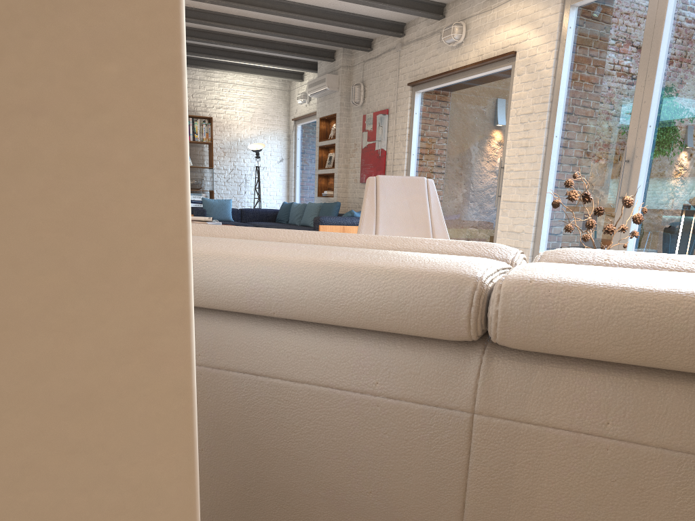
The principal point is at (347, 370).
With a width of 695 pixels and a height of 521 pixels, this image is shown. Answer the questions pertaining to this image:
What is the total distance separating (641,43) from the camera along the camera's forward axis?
468cm

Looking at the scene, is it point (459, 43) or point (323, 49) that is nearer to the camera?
point (459, 43)

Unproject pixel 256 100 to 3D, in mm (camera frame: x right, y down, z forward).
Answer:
(-1714, -5074, 11113)

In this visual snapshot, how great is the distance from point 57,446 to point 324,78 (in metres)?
9.67

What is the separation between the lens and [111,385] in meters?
0.43

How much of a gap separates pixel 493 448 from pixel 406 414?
0.40 ft

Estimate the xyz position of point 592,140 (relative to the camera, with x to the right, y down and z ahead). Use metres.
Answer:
(2.15, -2.01, 5.18)

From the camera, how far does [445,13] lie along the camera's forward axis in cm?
676

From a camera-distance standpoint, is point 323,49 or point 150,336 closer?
point 150,336

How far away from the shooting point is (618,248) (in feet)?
16.2

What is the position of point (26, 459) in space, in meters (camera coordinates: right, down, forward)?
(-0.22, 0.06, 0.41)

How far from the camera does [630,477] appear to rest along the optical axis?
697mm

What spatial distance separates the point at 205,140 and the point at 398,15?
464cm

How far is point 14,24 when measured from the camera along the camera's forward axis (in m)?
0.35

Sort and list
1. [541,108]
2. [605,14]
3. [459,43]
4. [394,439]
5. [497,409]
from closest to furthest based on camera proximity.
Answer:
[497,409] < [394,439] < [605,14] < [541,108] < [459,43]

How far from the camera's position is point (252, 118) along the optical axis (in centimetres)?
1117

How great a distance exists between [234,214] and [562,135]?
6440mm

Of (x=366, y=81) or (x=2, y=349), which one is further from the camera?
(x=366, y=81)

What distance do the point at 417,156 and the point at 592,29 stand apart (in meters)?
2.89

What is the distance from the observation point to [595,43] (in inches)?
200

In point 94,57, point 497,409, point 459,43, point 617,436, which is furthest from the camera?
point 459,43

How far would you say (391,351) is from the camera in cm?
81

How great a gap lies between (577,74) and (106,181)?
19.4 ft
